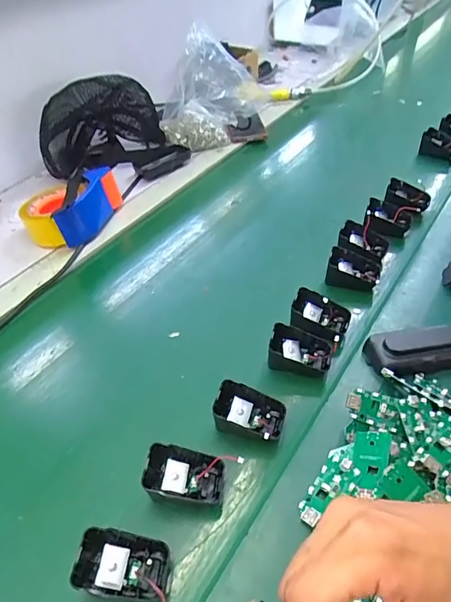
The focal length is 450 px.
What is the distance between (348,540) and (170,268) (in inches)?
19.08

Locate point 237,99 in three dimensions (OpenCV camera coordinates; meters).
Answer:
(0.022, -0.378, 0.841)

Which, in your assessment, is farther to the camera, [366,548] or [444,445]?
[444,445]

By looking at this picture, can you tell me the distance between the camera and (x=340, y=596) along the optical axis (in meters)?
0.194

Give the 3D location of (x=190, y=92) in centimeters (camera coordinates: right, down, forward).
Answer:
(-6.8, -40.5, 87.0)

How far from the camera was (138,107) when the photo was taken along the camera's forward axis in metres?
0.868

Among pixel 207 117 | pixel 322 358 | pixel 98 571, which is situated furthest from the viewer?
pixel 207 117

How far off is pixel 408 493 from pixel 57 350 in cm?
40.4

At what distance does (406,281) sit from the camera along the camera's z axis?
0.585 m

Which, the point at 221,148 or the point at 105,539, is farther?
the point at 221,148

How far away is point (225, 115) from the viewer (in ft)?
2.823

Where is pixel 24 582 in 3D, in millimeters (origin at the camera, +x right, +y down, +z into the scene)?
(-163, 229, 364)

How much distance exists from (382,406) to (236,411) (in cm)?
13.9

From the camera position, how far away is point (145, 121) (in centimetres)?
89.4

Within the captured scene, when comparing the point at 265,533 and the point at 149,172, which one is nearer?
the point at 265,533

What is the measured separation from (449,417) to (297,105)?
878mm

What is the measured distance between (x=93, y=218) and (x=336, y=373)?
1.418 feet

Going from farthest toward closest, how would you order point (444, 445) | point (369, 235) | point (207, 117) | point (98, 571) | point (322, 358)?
point (207, 117)
point (369, 235)
point (322, 358)
point (444, 445)
point (98, 571)

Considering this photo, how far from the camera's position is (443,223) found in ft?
2.269

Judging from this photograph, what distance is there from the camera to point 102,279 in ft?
2.437

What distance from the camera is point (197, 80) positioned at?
0.852 m

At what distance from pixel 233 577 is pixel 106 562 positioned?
0.100 m

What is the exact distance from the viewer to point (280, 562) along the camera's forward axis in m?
0.359
